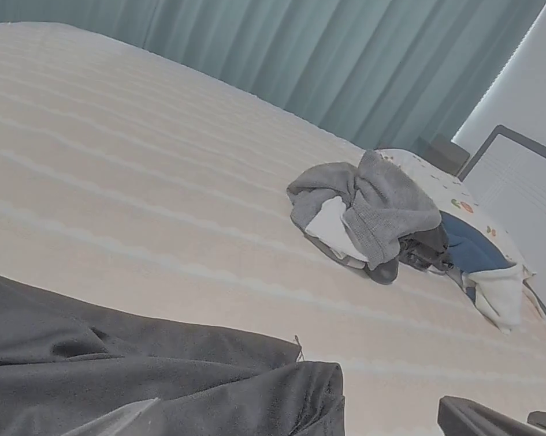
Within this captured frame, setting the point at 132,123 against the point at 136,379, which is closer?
the point at 136,379

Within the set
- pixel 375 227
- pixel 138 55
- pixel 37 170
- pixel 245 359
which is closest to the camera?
pixel 245 359

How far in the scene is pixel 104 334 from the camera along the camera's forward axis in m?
0.172

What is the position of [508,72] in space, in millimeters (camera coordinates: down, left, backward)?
(-828, -1228, -1262)

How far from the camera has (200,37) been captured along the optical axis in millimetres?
1376

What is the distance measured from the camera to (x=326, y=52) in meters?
1.396

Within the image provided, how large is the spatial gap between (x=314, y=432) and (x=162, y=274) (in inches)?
7.10

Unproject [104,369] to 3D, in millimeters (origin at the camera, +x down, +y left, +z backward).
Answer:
(86, 101, -149)

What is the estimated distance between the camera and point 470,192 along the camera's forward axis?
1.191m

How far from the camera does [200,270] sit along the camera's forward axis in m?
0.282

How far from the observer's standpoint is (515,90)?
1176 millimetres

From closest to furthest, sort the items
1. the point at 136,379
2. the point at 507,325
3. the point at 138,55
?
the point at 136,379 < the point at 507,325 < the point at 138,55

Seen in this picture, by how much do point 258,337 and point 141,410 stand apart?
146mm

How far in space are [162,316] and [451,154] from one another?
1630 mm

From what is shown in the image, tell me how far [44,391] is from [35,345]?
0.102 feet

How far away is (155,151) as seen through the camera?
0.440 metres

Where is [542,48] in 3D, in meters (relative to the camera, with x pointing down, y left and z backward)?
(-0.903, -1.295, -1.052)

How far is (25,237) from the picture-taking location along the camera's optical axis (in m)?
0.219

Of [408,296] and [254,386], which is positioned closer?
[254,386]

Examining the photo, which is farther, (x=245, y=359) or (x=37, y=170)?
(x=37, y=170)

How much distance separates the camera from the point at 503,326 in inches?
18.16

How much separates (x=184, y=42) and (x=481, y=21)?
1.520m

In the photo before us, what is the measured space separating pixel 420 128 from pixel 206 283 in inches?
67.07
